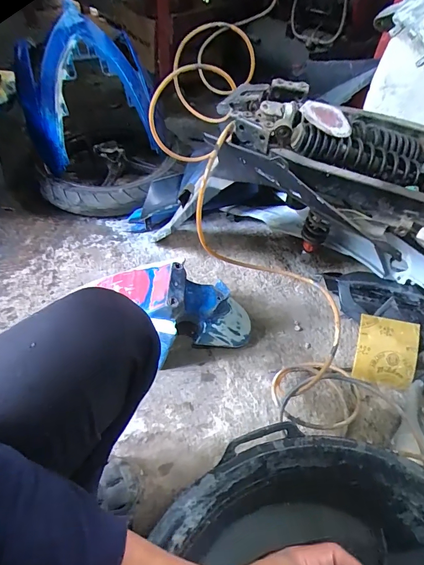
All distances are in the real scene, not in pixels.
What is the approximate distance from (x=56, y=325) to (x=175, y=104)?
1178mm

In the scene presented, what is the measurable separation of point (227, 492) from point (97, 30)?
1177mm

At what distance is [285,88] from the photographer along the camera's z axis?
655 millimetres

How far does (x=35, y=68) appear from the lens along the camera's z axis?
1039mm

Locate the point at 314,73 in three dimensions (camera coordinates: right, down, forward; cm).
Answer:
(28.5, -58.3, 100.5)

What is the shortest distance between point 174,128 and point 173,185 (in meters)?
0.535

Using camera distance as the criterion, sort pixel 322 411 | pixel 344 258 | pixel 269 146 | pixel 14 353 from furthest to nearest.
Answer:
pixel 344 258
pixel 322 411
pixel 269 146
pixel 14 353

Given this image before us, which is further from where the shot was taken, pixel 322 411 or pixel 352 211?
pixel 322 411

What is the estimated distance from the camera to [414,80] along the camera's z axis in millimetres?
788

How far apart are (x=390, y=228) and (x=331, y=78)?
0.668 meters

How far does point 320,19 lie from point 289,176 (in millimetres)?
1015

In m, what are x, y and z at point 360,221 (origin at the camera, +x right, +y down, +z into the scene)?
(0.237, -0.097, 0.574)

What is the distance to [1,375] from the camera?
335mm

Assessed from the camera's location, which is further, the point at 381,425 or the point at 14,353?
the point at 381,425

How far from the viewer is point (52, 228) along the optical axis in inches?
39.04

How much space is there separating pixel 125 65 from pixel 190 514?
1.094 meters

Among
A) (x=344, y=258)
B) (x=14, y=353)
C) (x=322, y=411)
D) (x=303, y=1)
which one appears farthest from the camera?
(x=303, y=1)

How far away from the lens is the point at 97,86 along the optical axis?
131.4 centimetres

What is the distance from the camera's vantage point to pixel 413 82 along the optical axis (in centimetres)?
79.3

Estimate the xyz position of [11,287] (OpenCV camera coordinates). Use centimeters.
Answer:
(-47.8, 1.2, 86.7)

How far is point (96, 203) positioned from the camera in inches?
38.30

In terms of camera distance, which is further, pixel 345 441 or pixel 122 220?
pixel 122 220

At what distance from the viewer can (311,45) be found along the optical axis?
51.61 inches
